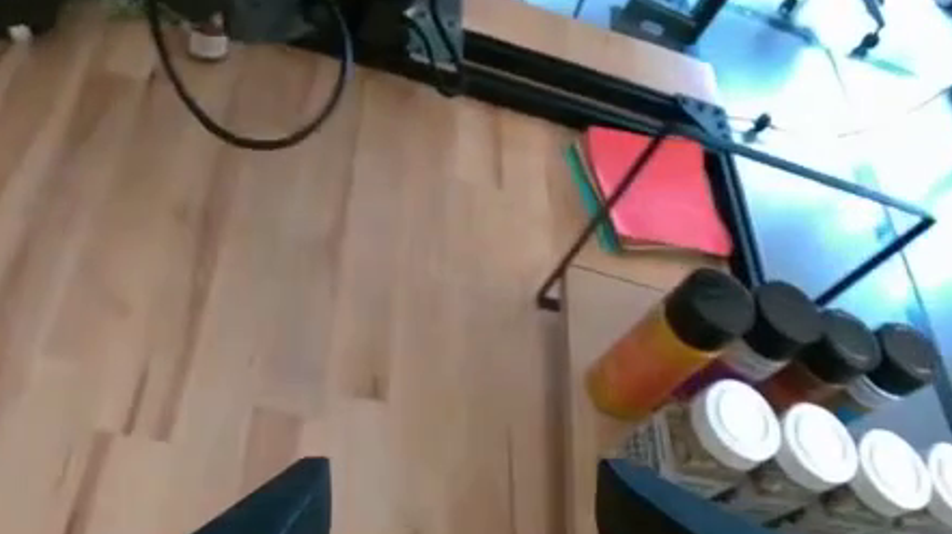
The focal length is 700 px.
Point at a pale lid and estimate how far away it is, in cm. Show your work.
Location: (737, 429)
Edges: (702, 391), (767, 457)
Span in the image = √((767 - 702)² + (457 - 391)²) = 93 px
True span ≈ 4.5 cm
Depth = focal length × true span / span in the image = 700 × 4.5 / 93 = 33.9 cm
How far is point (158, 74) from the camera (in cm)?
56.1
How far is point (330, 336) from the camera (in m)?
0.487
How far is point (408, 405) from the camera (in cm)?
47.8
